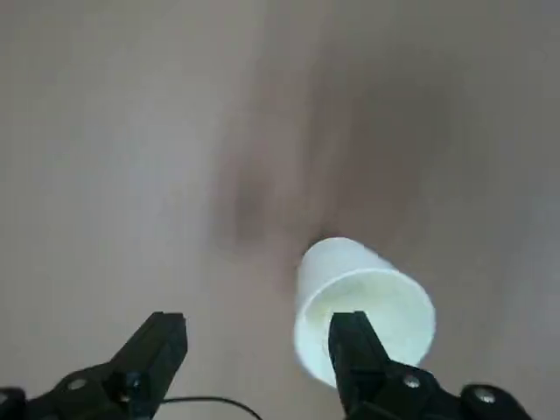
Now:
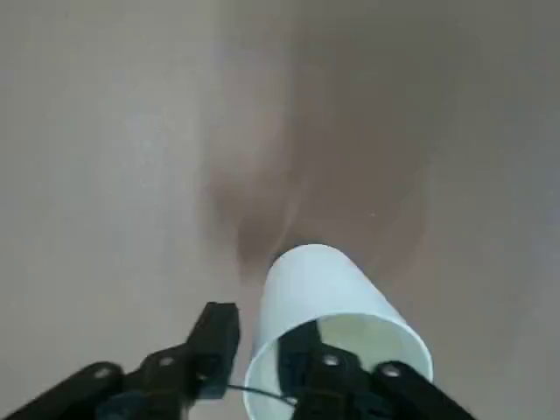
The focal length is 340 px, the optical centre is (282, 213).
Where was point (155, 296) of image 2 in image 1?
[208, 273]
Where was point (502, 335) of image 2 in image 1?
[488, 327]
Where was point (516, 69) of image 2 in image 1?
[498, 112]
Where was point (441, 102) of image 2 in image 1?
[442, 133]
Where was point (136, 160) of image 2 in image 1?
[209, 161]
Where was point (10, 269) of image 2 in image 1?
[95, 242]
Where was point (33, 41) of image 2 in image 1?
[148, 70]
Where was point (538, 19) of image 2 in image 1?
[513, 79]
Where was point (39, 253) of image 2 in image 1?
[121, 231]
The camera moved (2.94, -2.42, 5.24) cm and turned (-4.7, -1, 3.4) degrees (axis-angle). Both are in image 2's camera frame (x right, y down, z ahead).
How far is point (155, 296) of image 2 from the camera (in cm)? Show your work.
In image 1: (208, 273)
Lens distortion: small
Without the rotation = (208, 273) rotated by (4.7, 1, -3.4) degrees = (218, 248)
Shift in x = 218 − 155 = 63 px
Pixels from centre = 218 − 282 = -64 px
Depth = (focal length × move right − pixels from centre × move ahead) ÷ shift = (340 × 2.94 − (-64) × 5.24) ÷ 63 = (999.6 − (-335.36)) ÷ 63 = 1334.96 ÷ 63 = 21.2 cm
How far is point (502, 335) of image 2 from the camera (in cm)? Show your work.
In image 1: (488, 327)
Lens distortion: small
Without the rotation = (488, 327) rotated by (4.7, 1, -3.4) degrees = (497, 285)
Shift in y = 285 − 335 = -50 px
Pixels from centre = 285 − 213 = 72 px
Depth = (focal length × move down − pixels from centre × move ahead) ÷ shift = (340 × (-2.42) − 72 × 5.24) ÷ (-50) = (-822.8 − 377.28) ÷ (-50) = -1200.08 ÷ (-50) = 24.0 cm
